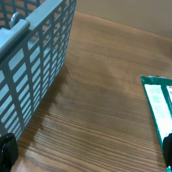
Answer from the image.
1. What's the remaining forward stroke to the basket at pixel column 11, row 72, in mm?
92
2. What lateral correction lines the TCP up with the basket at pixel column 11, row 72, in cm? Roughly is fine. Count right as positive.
-9
